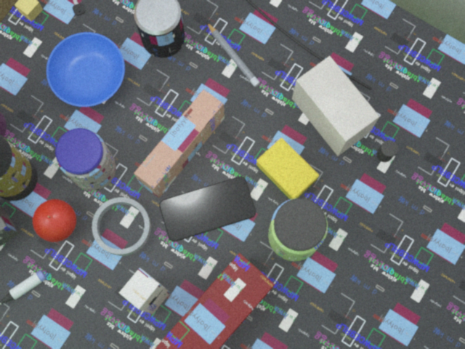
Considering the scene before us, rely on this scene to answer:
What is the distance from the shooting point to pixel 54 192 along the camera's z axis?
1278 mm

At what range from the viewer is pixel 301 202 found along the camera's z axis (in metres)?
1.14

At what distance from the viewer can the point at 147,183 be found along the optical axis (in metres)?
1.20

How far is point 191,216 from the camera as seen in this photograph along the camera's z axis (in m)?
1.26

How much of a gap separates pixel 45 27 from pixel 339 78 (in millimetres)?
513

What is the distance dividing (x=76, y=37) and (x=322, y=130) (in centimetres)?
43.7

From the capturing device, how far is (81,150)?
1.16m

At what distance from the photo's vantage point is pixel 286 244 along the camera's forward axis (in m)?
1.13

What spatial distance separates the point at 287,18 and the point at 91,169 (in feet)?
1.44

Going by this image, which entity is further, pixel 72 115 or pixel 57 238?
pixel 72 115

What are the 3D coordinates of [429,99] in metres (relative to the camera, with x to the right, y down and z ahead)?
(0.329, -0.126, 1.309)

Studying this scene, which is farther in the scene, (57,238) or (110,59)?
(110,59)

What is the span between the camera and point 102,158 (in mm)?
1178

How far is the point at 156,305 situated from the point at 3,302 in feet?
0.81

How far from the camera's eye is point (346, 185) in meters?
1.28

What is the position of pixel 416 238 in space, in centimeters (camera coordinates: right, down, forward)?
(29.7, 10.2, 126.0)

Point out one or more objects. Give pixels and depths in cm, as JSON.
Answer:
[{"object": "phone", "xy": [207, 209], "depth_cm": 126.3}, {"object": "can", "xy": [160, 27], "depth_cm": 122.1}]
